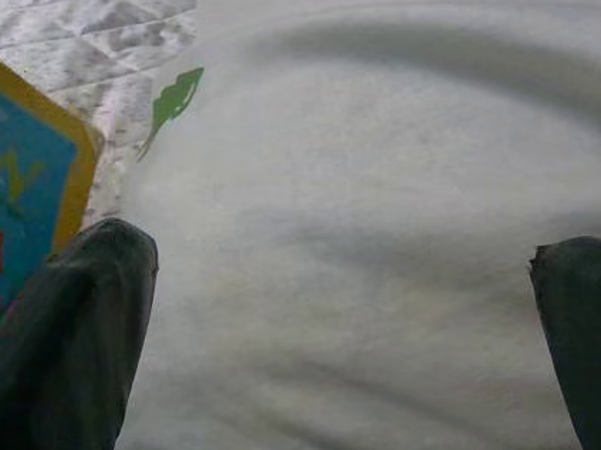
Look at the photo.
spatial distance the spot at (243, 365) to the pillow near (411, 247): 2.1 in
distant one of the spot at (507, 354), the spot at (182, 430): The spot at (182, 430)
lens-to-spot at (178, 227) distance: 7.1 in
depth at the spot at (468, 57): 6.4 in
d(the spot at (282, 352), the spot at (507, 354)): 2.2 in
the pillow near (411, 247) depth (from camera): 5.6 in
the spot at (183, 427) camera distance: 6.5 in
